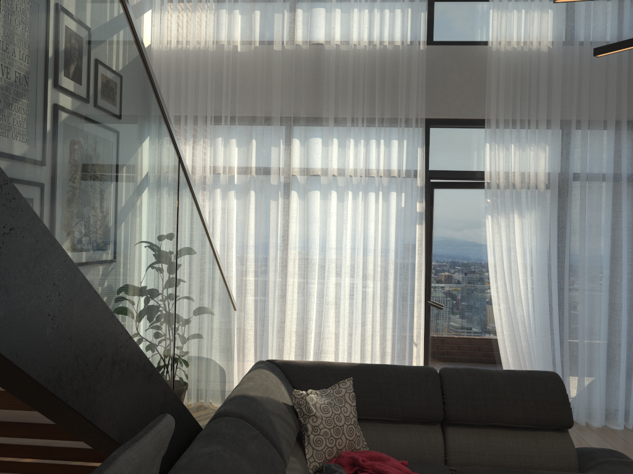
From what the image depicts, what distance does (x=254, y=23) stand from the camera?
463 cm

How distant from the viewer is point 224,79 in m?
4.53

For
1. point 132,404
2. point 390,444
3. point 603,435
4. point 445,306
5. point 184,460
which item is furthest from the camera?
point 445,306

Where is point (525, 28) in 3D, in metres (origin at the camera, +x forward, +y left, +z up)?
(4.38, -1.67, 1.67)

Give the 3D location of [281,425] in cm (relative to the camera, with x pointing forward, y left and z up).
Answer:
(235, 15, -81)

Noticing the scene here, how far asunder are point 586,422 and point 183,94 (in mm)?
4252

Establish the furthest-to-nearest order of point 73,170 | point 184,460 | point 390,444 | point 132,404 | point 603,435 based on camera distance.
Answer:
1. point 603,435
2. point 390,444
3. point 184,460
4. point 132,404
5. point 73,170

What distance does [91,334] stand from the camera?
51.6 inches

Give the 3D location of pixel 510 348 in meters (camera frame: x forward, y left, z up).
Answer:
(4.20, -1.49, -0.86)

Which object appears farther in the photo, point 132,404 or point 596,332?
point 596,332

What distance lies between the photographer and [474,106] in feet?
15.1

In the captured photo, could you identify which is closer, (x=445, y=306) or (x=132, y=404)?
(x=132, y=404)

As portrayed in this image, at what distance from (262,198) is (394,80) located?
148 cm

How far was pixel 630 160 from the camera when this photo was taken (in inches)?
176

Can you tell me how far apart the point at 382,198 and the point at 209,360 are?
235cm

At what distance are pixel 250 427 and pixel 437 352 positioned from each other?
3.14 m

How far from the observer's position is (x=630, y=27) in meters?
4.49

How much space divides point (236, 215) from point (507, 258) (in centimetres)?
221

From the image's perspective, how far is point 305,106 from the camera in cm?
452

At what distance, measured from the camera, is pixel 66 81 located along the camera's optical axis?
1.25 meters

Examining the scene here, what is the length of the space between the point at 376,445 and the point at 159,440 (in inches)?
65.6

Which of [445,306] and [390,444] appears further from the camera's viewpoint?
[445,306]

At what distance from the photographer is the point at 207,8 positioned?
4582 millimetres
